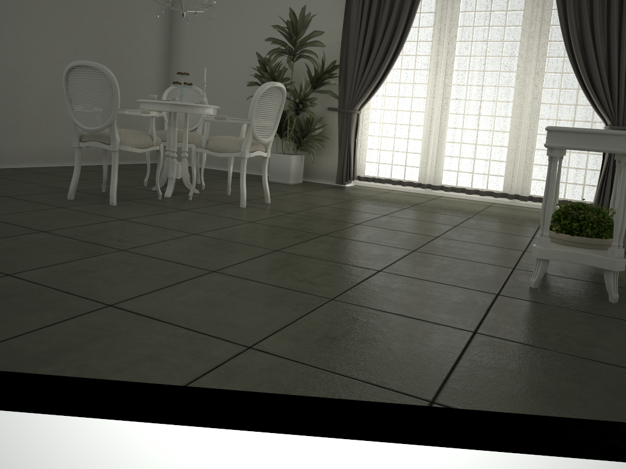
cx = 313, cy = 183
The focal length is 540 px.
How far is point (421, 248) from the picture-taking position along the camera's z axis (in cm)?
343

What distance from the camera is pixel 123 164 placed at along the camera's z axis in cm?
736

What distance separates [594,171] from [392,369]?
4.67 meters

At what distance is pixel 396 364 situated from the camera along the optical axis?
5.49 ft

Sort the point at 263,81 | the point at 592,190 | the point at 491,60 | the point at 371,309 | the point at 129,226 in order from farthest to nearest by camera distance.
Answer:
the point at 263,81 > the point at 491,60 > the point at 592,190 > the point at 129,226 > the point at 371,309

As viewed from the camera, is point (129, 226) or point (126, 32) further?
point (126, 32)

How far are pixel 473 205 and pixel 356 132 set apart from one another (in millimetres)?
1616

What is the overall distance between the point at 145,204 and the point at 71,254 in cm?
162

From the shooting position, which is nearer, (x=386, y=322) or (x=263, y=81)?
(x=386, y=322)

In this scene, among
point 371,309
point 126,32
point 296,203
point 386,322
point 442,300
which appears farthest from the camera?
point 126,32

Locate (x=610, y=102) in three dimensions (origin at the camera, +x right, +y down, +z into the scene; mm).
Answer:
(2845, -778, 5162)

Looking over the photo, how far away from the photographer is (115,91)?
12.9ft

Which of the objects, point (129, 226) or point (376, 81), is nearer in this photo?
point (129, 226)

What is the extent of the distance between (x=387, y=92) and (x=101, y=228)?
409 cm

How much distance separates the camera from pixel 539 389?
1580 millimetres

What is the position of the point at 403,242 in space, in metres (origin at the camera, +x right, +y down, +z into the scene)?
(0.60, 0.39, 3.56)

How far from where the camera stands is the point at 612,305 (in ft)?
8.20

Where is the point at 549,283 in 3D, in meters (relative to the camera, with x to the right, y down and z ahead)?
(1.22, 0.52, 2.80)

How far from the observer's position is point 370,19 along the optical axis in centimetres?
627

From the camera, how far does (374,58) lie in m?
6.26

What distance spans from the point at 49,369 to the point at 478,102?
17.4 ft

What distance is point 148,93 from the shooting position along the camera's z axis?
303 inches

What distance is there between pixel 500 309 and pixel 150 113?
10.1 feet
